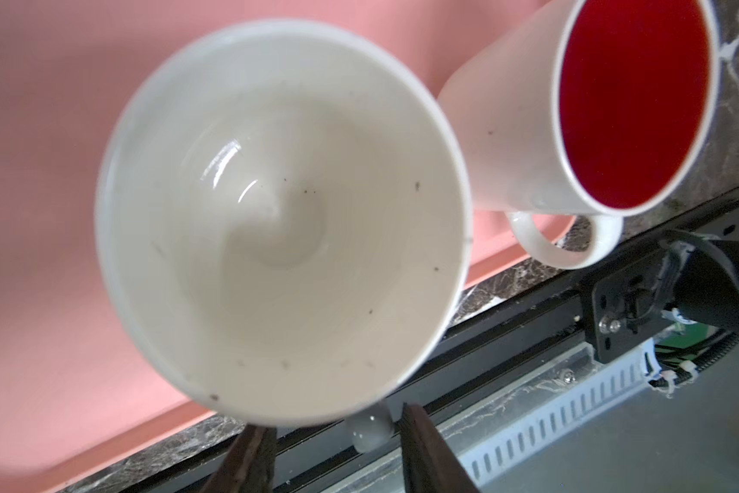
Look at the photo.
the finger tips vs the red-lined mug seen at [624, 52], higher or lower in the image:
Lower
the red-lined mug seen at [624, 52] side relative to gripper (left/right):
Right
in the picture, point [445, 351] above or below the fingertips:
Above
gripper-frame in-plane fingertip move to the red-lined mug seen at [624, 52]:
Right: 13.2 cm; up: 10.7 cm
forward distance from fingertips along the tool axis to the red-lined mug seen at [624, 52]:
9.4 cm
